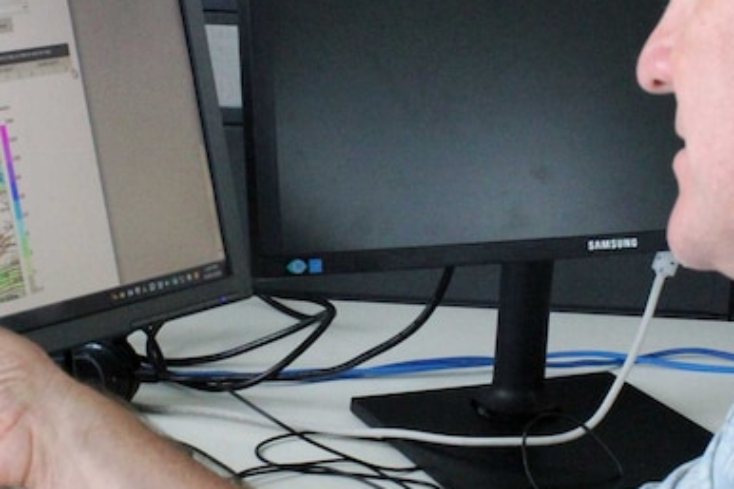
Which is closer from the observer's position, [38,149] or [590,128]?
[38,149]

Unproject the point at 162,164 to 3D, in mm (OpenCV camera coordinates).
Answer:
(-154, -60, 1327)

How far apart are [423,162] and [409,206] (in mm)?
37

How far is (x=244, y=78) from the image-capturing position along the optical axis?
1.40 metres

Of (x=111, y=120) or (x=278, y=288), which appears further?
(x=278, y=288)

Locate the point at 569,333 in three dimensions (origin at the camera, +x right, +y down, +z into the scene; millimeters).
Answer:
(210, 93, 1824)

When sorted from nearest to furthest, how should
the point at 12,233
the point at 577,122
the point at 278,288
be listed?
1. the point at 12,233
2. the point at 577,122
3. the point at 278,288

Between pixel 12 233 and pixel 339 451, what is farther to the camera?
pixel 339 451

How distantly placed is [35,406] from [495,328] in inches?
28.3

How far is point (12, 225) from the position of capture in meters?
1.22

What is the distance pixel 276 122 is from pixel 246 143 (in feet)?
0.10

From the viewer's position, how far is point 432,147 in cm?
145

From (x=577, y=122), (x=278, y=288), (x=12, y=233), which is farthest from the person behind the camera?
(x=278, y=288)

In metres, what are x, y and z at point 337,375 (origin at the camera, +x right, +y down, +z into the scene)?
(-0.03, 0.12, 1.66)

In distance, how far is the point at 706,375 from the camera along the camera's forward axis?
1.75 metres

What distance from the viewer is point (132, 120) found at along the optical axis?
51.3 inches

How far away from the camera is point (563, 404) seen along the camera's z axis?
1.60m

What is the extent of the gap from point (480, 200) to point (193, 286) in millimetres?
264

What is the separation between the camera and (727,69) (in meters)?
0.93

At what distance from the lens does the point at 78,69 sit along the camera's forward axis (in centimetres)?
127

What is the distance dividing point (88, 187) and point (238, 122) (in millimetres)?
510

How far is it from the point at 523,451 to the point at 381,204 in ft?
0.80

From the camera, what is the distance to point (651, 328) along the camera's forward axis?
186 cm
